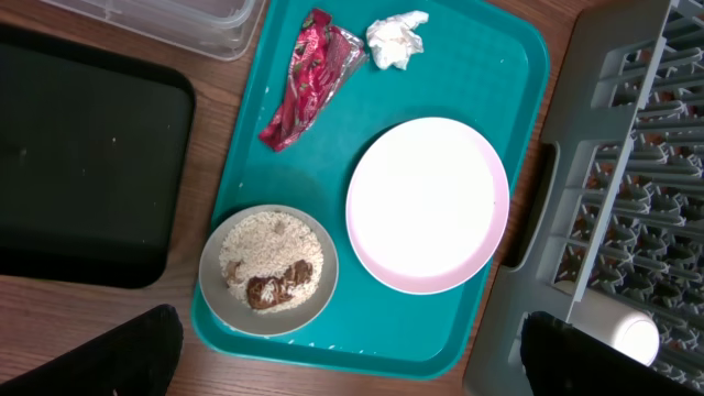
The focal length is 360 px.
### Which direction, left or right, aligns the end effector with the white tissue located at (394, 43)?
right

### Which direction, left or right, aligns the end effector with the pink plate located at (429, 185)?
right

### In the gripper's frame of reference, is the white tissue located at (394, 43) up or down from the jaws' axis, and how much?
56 millimetres up

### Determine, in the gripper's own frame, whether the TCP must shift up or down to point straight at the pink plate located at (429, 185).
down

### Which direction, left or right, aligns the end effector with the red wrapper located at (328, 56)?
left

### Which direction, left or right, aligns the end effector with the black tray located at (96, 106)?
left

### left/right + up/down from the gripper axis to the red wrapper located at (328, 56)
23 millimetres left / 45 millimetres up

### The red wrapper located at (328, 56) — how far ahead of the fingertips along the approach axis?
283 millimetres

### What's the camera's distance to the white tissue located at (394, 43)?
338 millimetres

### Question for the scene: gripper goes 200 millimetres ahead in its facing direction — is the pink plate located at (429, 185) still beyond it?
yep

